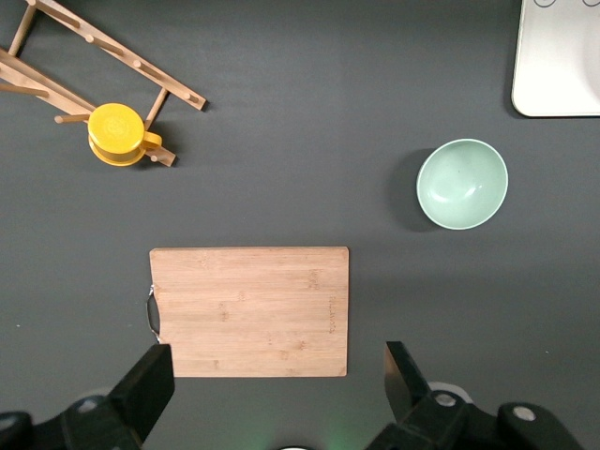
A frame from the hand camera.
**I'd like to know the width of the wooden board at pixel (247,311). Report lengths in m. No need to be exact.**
roughly 0.32 meters

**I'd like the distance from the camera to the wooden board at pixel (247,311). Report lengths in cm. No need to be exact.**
roughly 62 centimeters

